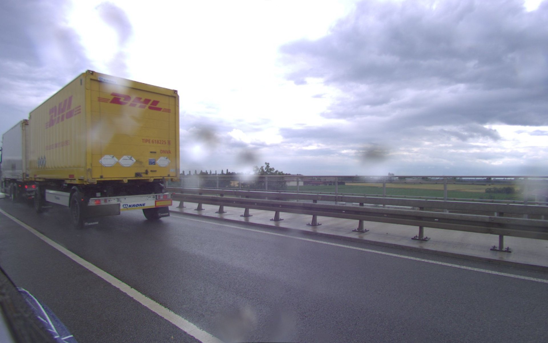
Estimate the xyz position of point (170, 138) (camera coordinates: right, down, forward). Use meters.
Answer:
(-2.25, -0.71, 6.49)

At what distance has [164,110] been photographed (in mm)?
6400

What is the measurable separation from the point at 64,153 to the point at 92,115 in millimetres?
2512

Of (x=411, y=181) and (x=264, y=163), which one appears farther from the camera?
(x=264, y=163)

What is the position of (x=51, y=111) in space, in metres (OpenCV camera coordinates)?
(-7.10, -1.86, 9.27)

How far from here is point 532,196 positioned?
7.18 m

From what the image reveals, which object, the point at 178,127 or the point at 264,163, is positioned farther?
the point at 264,163

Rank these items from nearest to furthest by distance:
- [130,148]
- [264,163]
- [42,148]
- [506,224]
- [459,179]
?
[506,224] → [130,148] → [459,179] → [42,148] → [264,163]

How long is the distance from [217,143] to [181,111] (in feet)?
4.01

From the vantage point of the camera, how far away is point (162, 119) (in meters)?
6.30

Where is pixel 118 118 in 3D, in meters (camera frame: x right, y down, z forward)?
(-2.96, -0.99, 5.57)

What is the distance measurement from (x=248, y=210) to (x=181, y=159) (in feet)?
11.3

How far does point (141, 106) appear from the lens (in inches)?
234

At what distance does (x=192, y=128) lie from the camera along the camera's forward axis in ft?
22.8

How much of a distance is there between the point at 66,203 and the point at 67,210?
1.03 metres

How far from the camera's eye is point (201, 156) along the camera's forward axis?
23.5 ft

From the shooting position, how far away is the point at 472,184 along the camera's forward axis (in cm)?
804

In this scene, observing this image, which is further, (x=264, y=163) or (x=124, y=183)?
(x=264, y=163)

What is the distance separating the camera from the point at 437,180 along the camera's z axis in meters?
8.63

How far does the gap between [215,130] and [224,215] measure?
330 centimetres

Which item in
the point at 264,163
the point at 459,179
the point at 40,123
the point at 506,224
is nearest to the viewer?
the point at 506,224

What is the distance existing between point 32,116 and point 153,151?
8885 mm

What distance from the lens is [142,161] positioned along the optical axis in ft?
19.6
